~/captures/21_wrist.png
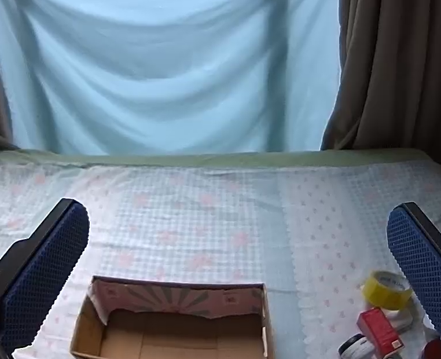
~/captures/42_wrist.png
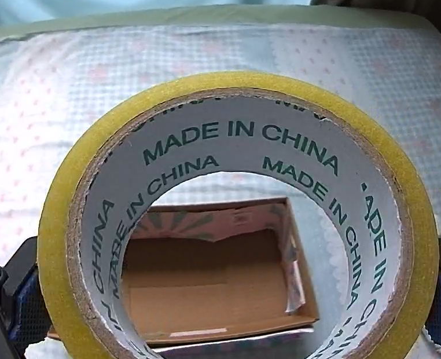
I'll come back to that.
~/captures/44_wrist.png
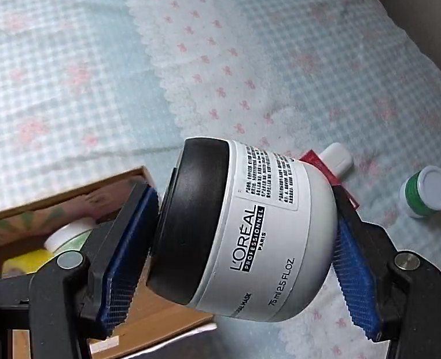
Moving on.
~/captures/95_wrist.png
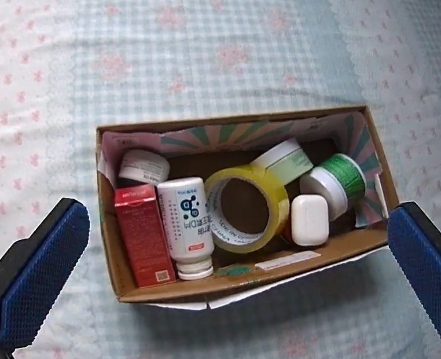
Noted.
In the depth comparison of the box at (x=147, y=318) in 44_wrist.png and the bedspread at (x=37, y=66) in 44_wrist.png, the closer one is the box.
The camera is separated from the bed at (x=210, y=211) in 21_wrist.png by 90.7 cm.
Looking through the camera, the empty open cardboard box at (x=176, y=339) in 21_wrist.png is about 62.2 cm away.
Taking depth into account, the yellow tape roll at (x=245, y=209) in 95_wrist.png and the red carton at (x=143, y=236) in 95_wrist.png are 14.3 cm apart.
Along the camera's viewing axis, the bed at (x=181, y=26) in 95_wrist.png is 48.9 cm out.
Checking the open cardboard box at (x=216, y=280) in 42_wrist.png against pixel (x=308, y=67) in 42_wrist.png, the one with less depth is the open cardboard box at (x=216, y=280) in 42_wrist.png.
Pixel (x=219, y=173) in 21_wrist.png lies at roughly 102.5 cm from the camera.
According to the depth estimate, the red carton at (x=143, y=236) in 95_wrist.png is 35.4 cm from the camera.
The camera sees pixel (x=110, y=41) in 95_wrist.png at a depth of 46.4 cm.
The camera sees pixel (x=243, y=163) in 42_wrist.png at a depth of 12.0 cm.
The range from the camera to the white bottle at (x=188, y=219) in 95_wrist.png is 36.2 cm.
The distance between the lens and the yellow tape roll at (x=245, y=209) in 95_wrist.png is 44.6 cm.
